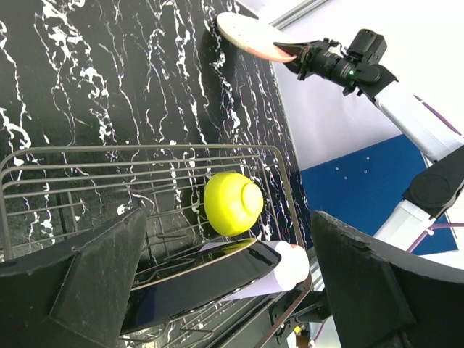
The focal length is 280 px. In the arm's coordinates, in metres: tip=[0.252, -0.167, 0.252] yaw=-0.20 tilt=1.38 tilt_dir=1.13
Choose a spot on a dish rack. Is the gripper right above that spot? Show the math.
Dish rack: pixel (60, 191)
Where the gripper would land: (53, 252)
Offset right in the picture ≈ -0.008 m (measured in the arm's xy plane; from this camera angle, the point appears right of the landing spot)
Offset up in the picture ≈ 0.065 m
Picture right, in the arm's axes = (cos(yaw), sin(yaw)) = (cos(-0.20), sin(-0.20)) = (0.980, -0.199)
Picture up, in the arm's axes = (-sin(yaw), cos(yaw)) = (0.199, 0.980)
Move = offset right · picture right + offset up · picture up = -0.008 · (0.980, -0.199) + 0.065 · (0.199, 0.980) = (0.005, 0.065) m
Goal = tip + move = (0.252, -0.167) + (0.005, 0.065) = (0.257, -0.102) m
Distance to move = √(0.005² + 0.065²) = 0.065 m
Lined up (within 0.02 m)? 0.065 ≥ 0.02, so no
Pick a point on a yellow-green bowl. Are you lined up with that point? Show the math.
Yellow-green bowl: pixel (234, 201)
Where the gripper would land: (53, 252)
Offset right in the picture ≈ 0.211 m
Offset up in the picture ≈ 0.096 m
Picture right, in the arm's axes = (cos(yaw), sin(yaw)) = (cos(-0.20), sin(-0.20)) = (0.980, -0.199)
Picture up, in the arm's axes = (-sin(yaw), cos(yaw)) = (0.199, 0.980)
Move = offset right · picture right + offset up · picture up = 0.211 · (0.980, -0.199) + 0.096 · (0.199, 0.980) = (0.226, 0.052) m
Goal = tip + move = (0.252, -0.167) + (0.226, 0.052) = (0.478, -0.115) m
Distance to move = √(0.226² + 0.052²) = 0.232 m
Lined up (within 0.02 m)? 0.232 ≥ 0.02, so no
